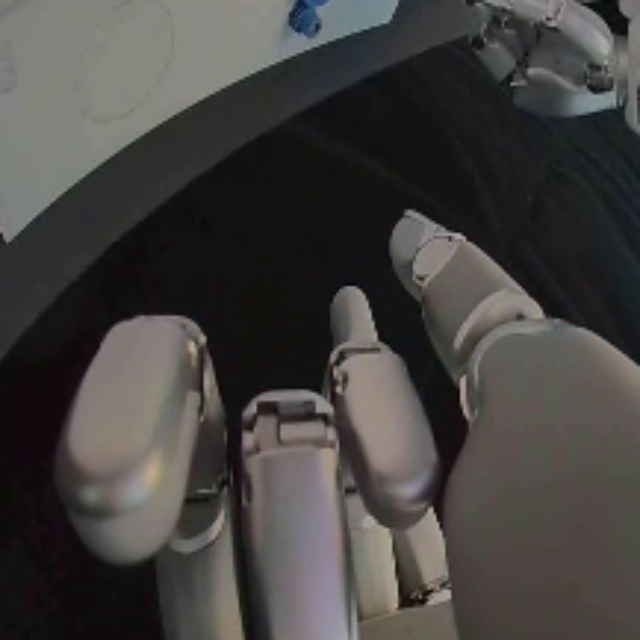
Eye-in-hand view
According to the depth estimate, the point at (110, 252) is 31 cm from the camera.
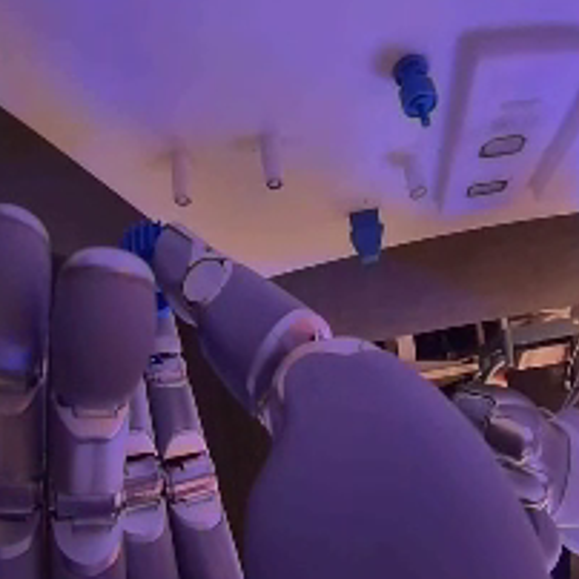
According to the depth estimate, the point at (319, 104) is 16 cm from the camera.
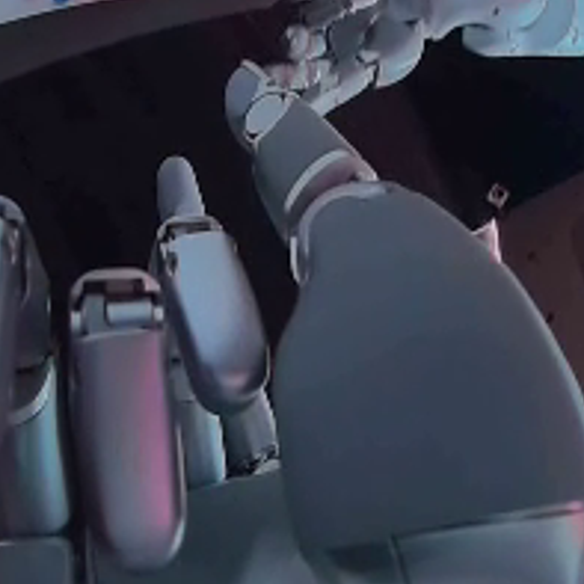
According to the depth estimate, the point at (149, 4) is 38 cm from the camera.
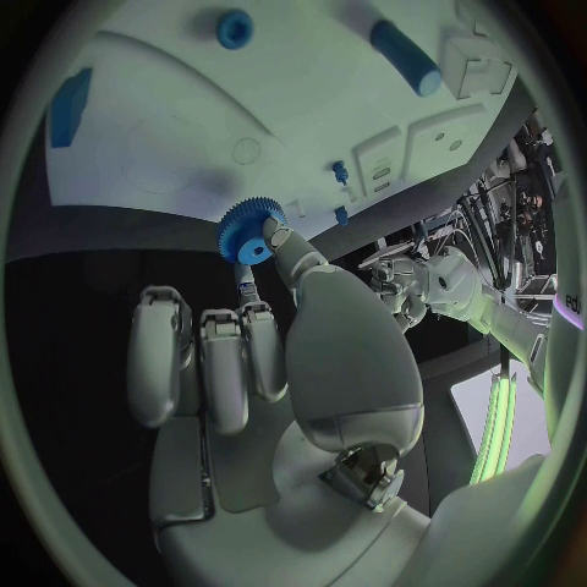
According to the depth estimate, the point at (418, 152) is 13 cm from the camera.
